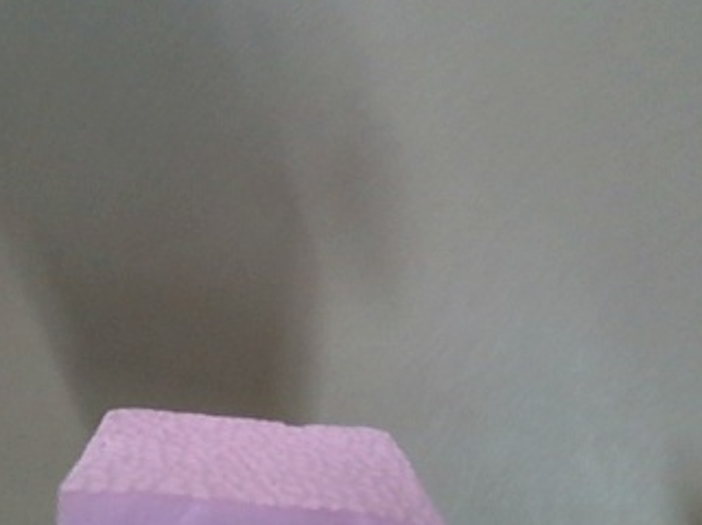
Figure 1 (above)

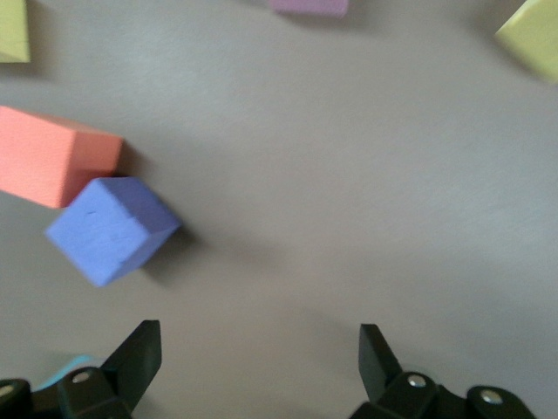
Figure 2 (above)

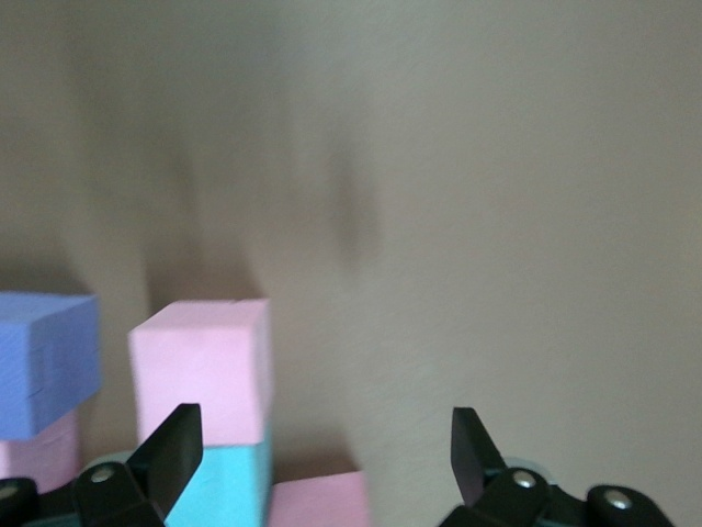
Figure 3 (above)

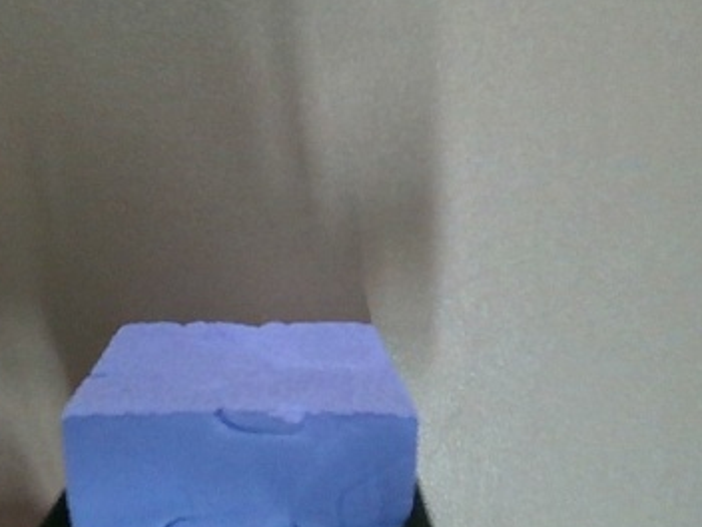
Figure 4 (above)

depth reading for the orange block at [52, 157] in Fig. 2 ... 241 mm
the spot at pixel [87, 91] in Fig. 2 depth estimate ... 295 mm
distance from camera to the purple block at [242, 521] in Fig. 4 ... 125 mm
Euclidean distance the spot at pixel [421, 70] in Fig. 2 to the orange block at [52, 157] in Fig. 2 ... 286 mm
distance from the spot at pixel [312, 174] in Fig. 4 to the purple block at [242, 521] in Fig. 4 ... 76 mm
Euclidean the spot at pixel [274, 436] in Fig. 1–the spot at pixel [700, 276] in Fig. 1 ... 138 mm
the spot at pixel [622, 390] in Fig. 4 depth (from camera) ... 192 mm
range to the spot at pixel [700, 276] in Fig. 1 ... 238 mm
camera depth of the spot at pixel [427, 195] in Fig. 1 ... 234 mm
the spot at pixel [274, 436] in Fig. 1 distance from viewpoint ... 160 mm
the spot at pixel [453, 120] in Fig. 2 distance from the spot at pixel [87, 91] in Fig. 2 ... 311 mm
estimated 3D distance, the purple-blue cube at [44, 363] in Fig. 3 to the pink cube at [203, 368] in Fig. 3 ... 82 mm
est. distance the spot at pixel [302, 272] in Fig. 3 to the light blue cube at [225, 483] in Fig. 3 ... 122 mm
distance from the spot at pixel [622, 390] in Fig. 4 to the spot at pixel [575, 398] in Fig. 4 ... 12 mm
